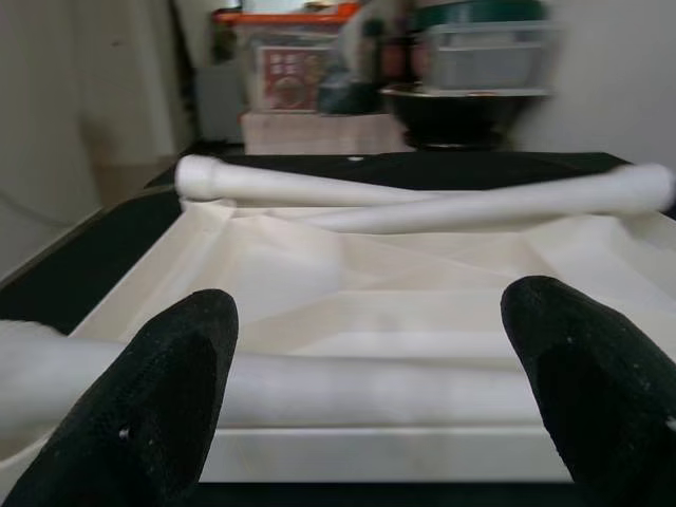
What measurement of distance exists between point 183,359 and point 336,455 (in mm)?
162

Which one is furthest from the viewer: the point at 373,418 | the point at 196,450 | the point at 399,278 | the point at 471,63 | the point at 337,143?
the point at 337,143

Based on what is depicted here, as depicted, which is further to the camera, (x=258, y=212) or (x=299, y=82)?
(x=299, y=82)

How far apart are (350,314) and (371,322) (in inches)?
0.65

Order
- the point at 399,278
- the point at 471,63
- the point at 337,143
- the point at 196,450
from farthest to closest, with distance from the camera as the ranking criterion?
the point at 337,143, the point at 471,63, the point at 399,278, the point at 196,450

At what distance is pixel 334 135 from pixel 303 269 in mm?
922

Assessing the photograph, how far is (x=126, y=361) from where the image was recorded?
68mm

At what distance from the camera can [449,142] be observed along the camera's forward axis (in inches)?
39.02

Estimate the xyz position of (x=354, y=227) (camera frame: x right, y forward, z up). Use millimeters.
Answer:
(17, 426, 22)

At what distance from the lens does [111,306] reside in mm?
296

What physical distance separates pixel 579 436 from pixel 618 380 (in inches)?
0.61

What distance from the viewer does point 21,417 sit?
19.8 cm

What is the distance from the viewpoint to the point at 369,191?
0.46m

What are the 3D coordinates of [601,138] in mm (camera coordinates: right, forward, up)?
(490, 796, 207)

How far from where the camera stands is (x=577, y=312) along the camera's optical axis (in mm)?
79

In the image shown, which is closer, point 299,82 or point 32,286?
point 32,286

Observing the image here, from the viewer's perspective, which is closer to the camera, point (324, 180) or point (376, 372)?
point (376, 372)

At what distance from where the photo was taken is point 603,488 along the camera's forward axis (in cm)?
6.9

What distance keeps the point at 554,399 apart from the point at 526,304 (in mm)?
20

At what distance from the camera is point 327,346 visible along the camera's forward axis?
28.3cm

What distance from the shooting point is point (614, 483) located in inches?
2.62

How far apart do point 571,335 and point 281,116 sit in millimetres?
1231

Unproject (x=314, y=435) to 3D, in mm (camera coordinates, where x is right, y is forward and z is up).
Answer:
(-11, 205, -88)
